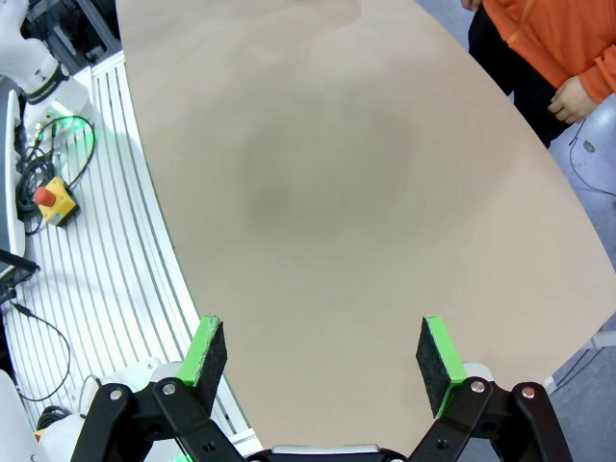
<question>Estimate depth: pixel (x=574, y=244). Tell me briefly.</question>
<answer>Looks like 43.3cm.</answer>
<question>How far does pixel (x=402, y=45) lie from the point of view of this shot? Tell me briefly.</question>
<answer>Somewhere near 55.2cm.</answer>
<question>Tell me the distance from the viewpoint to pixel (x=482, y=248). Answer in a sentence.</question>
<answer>I'd estimate 44.1cm.</answer>
